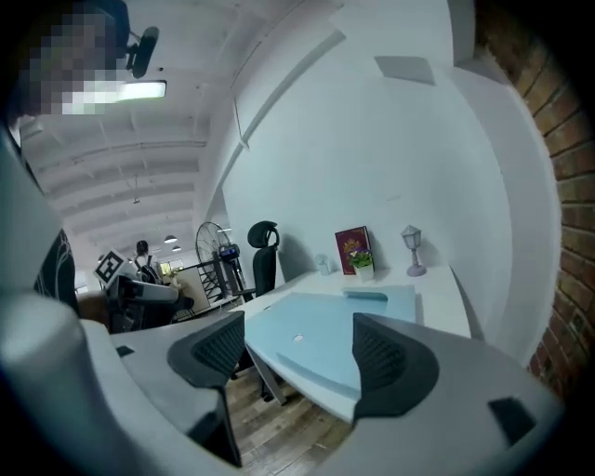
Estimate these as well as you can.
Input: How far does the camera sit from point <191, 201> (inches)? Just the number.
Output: 149
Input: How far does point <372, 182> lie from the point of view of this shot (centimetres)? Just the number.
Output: 56
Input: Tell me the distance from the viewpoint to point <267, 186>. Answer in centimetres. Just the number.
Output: 110
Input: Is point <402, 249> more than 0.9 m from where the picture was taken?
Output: No
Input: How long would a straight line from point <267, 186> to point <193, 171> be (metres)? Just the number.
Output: 3.15
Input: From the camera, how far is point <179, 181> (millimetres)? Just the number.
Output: 2967
